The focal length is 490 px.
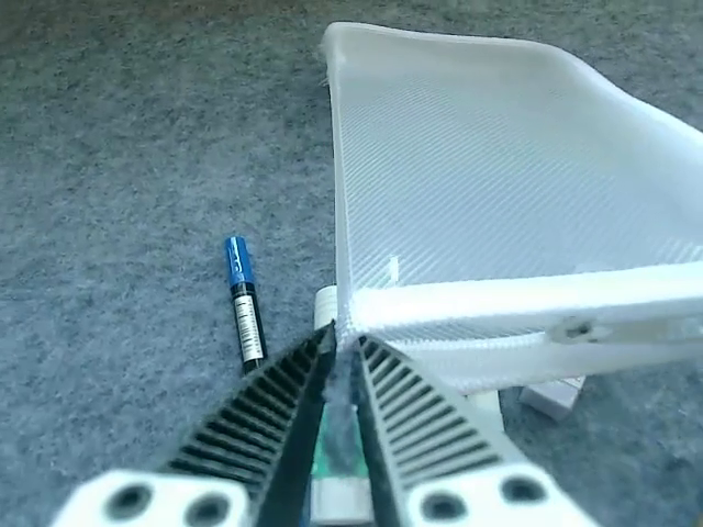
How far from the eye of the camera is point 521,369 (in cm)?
12.6

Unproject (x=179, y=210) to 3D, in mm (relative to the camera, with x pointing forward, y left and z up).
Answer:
(254, 88, 26)

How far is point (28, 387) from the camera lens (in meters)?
0.208

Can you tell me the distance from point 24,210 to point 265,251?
0.135m

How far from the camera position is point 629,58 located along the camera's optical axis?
299 mm

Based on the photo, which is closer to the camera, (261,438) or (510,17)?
(261,438)

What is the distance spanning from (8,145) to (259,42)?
163 millimetres

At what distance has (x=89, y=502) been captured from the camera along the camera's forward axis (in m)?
0.073

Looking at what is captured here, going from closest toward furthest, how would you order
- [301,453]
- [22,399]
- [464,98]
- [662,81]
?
[301,453]
[22,399]
[464,98]
[662,81]

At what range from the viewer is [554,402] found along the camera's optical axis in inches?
7.30

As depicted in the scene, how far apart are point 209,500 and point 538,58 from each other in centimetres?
25.9

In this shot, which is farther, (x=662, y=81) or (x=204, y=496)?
(x=662, y=81)

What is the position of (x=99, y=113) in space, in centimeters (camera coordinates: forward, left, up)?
(29.8, 15.1, 8.9)

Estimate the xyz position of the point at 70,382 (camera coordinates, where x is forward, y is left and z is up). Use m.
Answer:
(0.207, 0.117, -0.050)

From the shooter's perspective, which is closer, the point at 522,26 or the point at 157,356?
the point at 157,356

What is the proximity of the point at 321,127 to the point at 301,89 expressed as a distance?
0.119 feet

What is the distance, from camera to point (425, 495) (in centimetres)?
7.2

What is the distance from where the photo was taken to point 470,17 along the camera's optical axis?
1.077 feet

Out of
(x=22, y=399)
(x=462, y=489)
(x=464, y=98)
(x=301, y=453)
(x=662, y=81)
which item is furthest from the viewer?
(x=662, y=81)

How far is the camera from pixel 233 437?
0.091m

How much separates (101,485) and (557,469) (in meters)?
0.155

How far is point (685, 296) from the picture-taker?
0.119 meters

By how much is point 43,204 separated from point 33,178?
0.023 metres
